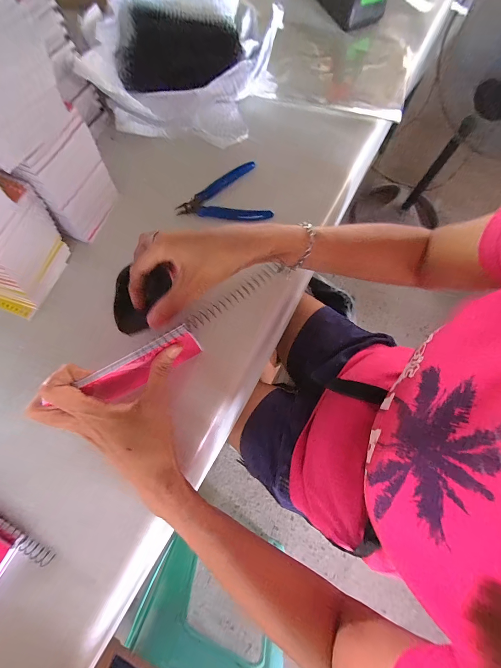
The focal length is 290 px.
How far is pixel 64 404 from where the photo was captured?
0.760ft

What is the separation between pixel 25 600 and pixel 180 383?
8.89 inches

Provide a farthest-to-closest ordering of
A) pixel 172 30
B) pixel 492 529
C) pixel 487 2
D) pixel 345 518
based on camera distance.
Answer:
1. pixel 487 2
2. pixel 172 30
3. pixel 345 518
4. pixel 492 529

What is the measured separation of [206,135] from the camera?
39.0 cm

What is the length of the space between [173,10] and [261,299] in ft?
1.539

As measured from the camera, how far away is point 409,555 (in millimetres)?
198

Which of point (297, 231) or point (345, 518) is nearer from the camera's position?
point (297, 231)

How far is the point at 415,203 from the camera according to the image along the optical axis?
1.179 m

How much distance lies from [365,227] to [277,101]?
279 millimetres

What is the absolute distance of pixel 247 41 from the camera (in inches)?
15.01

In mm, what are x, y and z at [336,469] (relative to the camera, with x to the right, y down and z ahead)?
(112, 176, 380)

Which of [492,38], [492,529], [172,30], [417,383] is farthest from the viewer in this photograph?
[492,38]

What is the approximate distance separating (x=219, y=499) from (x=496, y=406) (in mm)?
993

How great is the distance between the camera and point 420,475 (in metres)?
0.217

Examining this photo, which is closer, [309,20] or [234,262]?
[234,262]

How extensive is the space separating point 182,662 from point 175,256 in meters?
0.624

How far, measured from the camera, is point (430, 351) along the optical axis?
0.271 metres

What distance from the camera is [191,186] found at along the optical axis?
485mm

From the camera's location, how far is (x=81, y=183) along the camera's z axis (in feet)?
1.097

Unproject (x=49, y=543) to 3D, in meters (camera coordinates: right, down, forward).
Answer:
(-0.189, 0.198, 0.276)

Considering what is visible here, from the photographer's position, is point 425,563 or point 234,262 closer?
point 425,563

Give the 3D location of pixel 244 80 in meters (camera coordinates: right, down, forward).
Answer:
(-0.008, -0.347, 0.401)

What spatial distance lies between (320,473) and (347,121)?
0.507 metres
